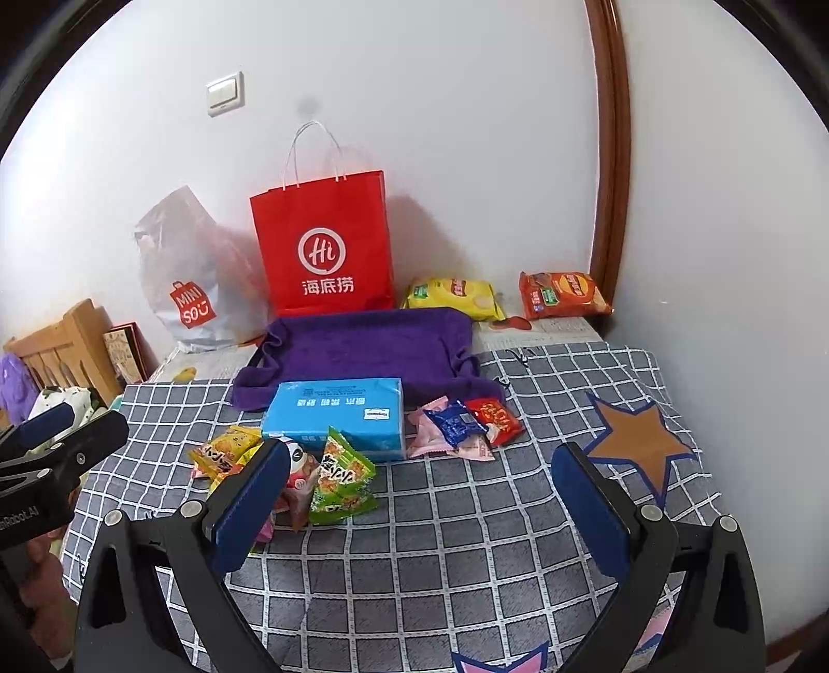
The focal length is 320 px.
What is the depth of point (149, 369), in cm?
74.4
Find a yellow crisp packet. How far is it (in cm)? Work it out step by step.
Location: (456, 297)
Endpoints: (408, 288), (499, 305)
Apparent size = √((499 - 408)² + (305 - 288)²) = 93 px
Physical size ≈ 17.5 cm
Depth = focal length × physical size / apparent size = 320 × 17.5 / 93 = 60.2 cm
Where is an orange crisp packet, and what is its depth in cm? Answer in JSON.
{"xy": [561, 295], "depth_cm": 58.9}
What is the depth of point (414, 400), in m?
0.402
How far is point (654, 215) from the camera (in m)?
0.446
